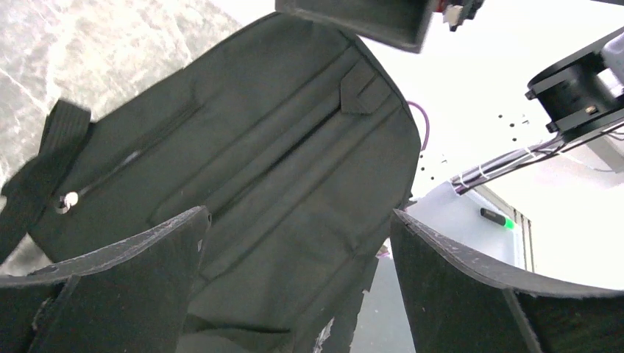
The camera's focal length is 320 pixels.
additional distance the surface at (536, 236) beyond the surface at (404, 215): 74.1 centimetres.
the surface at (111, 129) distance to camera: 30.6 centimetres.
line length the surface at (111, 129) to the surface at (404, 215): 29.7 centimetres.
the surface at (595, 125) or the surface at (422, 264) in front: The surface at (422, 264).
the surface at (89, 163) camera range: 29.7 centimetres.
